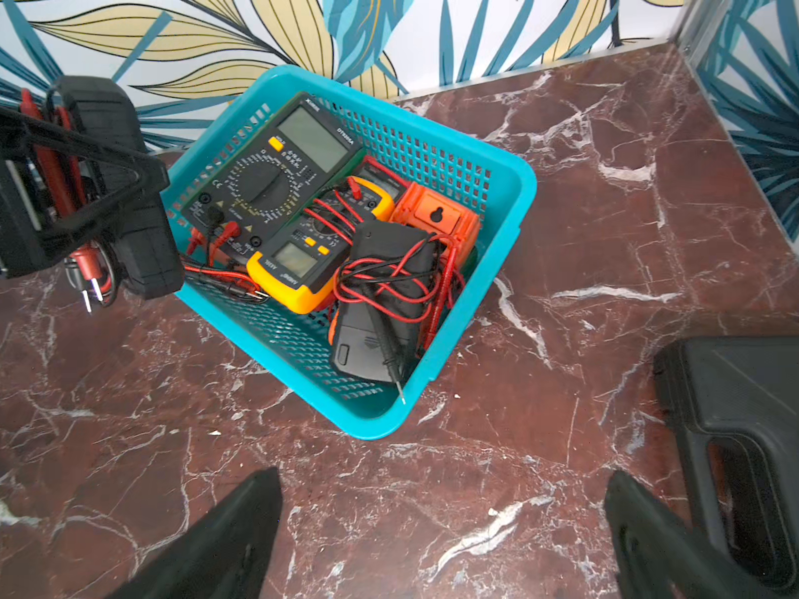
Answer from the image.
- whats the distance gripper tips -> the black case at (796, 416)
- 12.2 in
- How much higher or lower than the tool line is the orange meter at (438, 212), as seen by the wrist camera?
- Up: 0.3 in
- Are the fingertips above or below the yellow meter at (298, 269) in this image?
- Below
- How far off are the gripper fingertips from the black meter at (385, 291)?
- 7.0 in
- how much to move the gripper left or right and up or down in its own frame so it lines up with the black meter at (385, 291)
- Left: 1.6 in, then down: 1.0 in
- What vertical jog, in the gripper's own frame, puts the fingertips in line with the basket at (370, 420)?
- Down: 4.0 in
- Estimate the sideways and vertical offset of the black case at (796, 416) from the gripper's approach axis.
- Right: 10.4 in, then down: 3.9 in
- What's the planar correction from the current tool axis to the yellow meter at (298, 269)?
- Left: 4.9 in, then down: 1.1 in
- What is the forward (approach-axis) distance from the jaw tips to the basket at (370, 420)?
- 4.8 in
